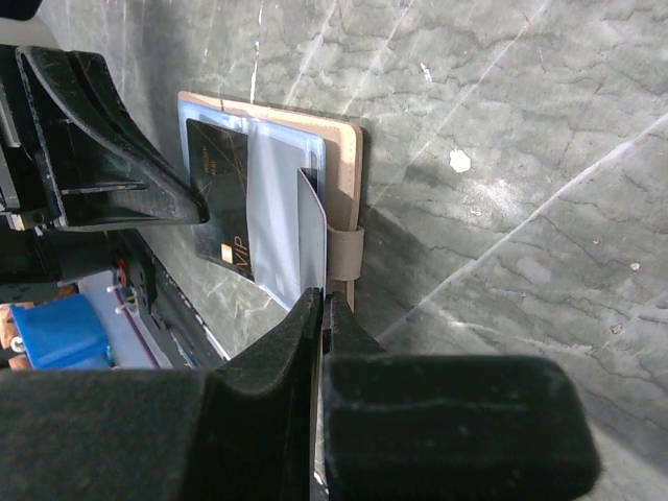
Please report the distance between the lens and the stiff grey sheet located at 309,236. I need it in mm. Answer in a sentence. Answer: The picture puts the stiff grey sheet located at 309,236 at a depth of 170 mm.
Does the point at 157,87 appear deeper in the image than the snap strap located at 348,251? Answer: Yep.
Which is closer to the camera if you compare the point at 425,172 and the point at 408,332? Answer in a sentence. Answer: Of the point at 425,172 and the point at 408,332, the camera is closer to the point at 425,172.
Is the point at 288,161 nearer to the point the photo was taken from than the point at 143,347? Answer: Yep.
